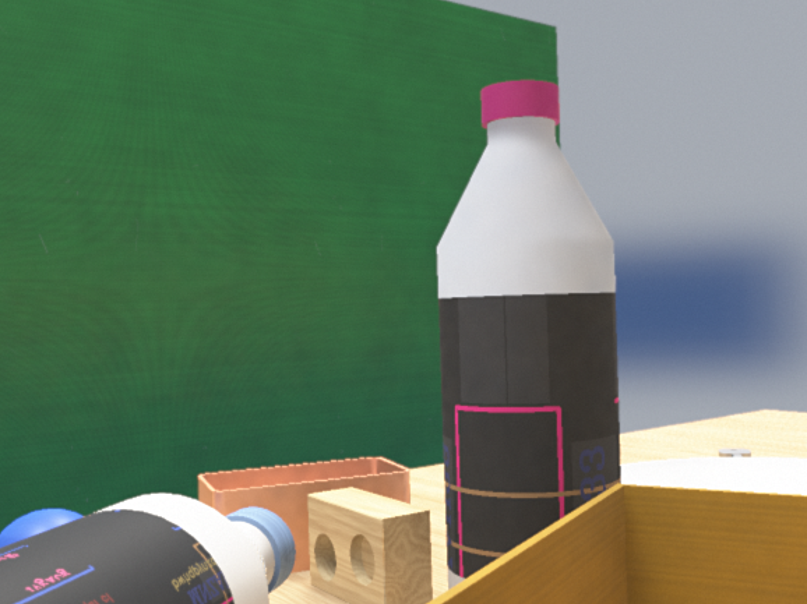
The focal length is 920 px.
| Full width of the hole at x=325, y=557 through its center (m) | 0.019 m |
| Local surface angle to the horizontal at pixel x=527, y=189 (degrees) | 62° |
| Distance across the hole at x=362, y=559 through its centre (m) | 0.019 m |
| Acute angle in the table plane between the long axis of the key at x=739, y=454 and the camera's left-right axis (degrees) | 74° |
